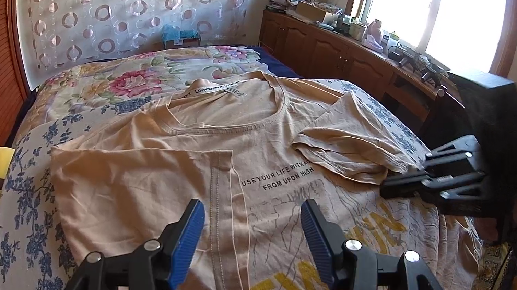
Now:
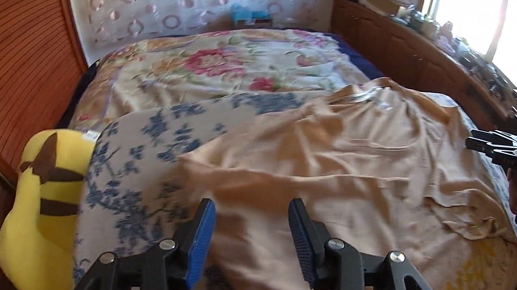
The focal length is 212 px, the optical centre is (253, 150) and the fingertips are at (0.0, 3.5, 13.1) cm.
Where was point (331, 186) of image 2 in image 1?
[137, 158]
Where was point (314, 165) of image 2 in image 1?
[138, 146]
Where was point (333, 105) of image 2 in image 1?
[180, 99]
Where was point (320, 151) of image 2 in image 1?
[150, 137]
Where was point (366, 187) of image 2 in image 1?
[175, 159]
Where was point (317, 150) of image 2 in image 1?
[148, 136]
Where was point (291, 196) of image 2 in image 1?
[105, 166]
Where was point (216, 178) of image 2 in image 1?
[64, 157]
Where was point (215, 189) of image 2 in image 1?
[64, 165]
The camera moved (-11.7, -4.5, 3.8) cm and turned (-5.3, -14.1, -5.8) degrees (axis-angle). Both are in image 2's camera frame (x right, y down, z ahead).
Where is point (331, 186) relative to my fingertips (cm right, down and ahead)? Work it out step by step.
Same point in image 1: (137, 158)
Lens distortion: too large to triangulate
Estimated depth ≈ 15.0 cm
Right of the camera ≈ 5.9 cm
Down from the camera ≈ 2.7 cm
From the fingertips = (right, down, depth) − fingertips = (5.9, 2.7, 15.0) − (0.0, 3.5, 13.1) = (5.9, -0.8, 1.9) cm
If I closed now, would that point be between the fingertips? no
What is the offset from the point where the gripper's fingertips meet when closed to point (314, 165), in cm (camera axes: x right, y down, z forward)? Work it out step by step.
Same point in image 1: (138, 146)
Lens distortion: too large to triangulate
Estimated depth ≈ 17.4 cm
Right of the camera ≈ 5.2 cm
Down from the camera ≈ 1.3 cm
From the fingertips = (right, down, depth) − fingertips = (5.2, 1.3, 17.4) − (0.0, 3.5, 13.1) = (5.2, -2.2, 4.3) cm
If I closed now, would that point be between the fingertips? no
